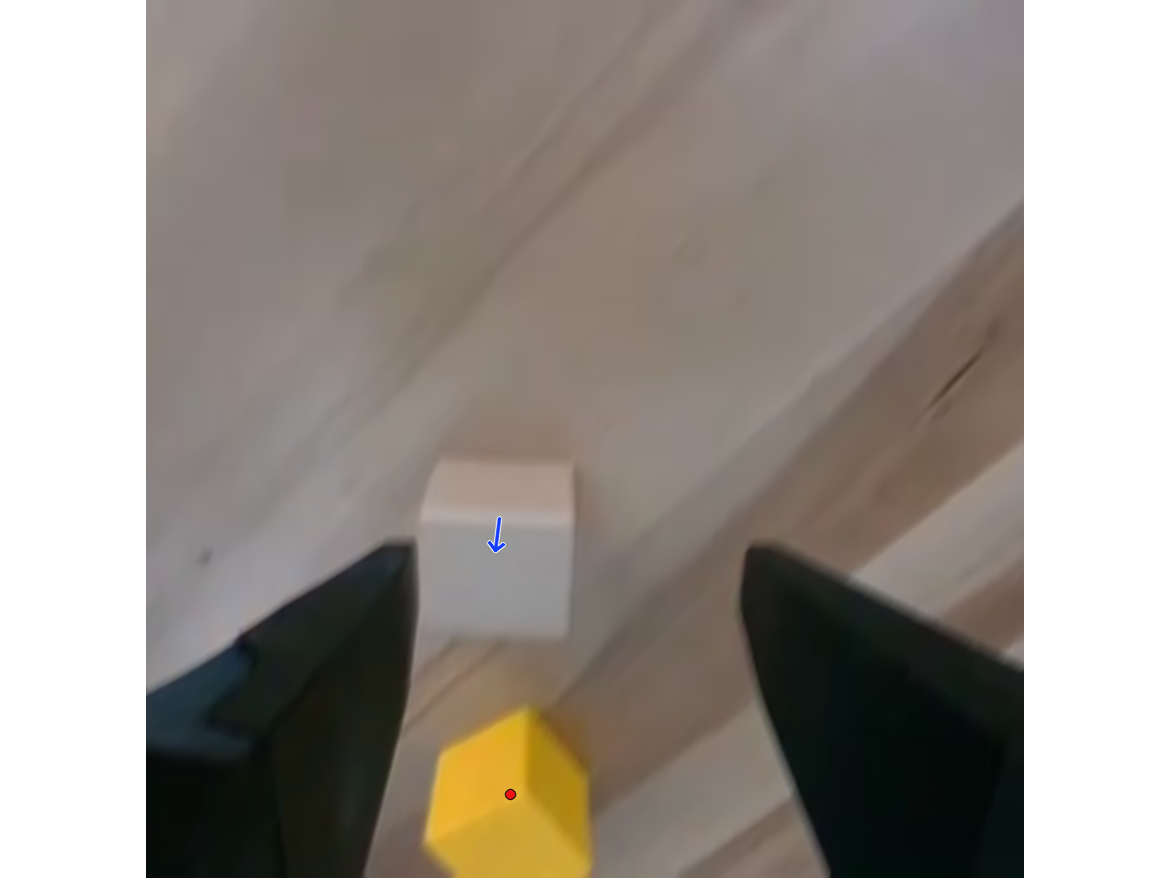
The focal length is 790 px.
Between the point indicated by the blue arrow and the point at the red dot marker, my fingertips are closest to the point indicated by the blue arrow.
